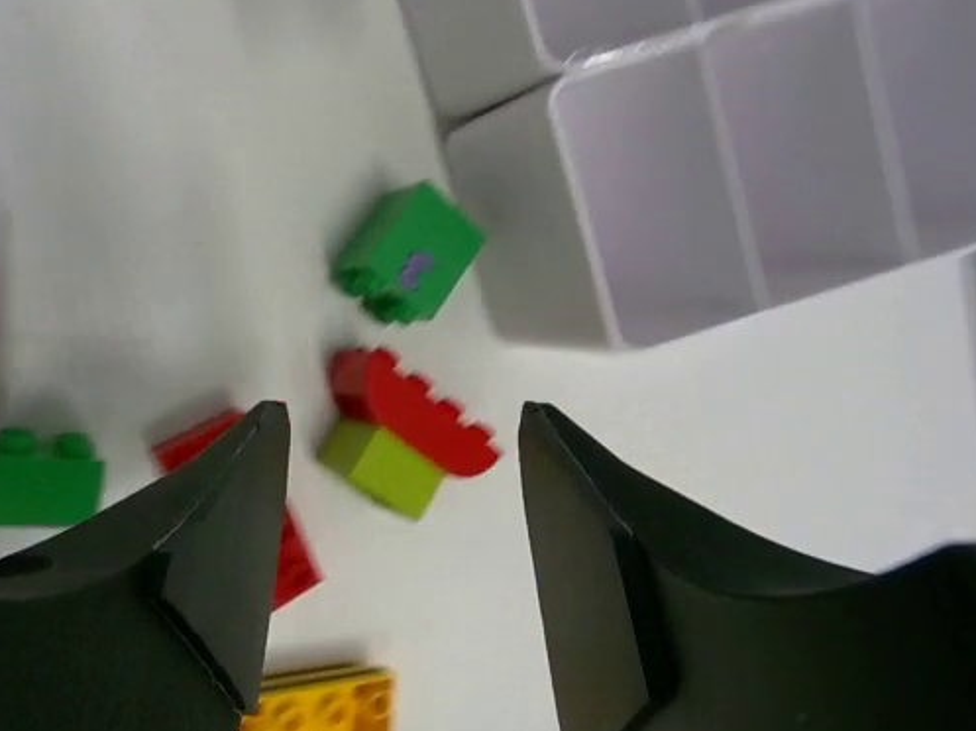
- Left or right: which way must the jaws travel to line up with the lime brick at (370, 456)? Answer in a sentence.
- To grasp the lime brick at (370, 456), the jaws have to slide left.
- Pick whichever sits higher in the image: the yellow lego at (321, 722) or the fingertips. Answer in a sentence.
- In the image, the fingertips appear higher than the yellow lego at (321, 722).
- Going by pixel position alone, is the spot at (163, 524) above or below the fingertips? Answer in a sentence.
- The spot at (163, 524) appears below the fingertips in the picture.
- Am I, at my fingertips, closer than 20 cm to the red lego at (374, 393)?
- yes
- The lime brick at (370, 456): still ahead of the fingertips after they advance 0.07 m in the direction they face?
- no
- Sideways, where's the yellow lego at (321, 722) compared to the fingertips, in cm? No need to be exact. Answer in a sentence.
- I need to move sideways to line up with the yellow lego at (321, 722), and the move is 3 cm to the left.
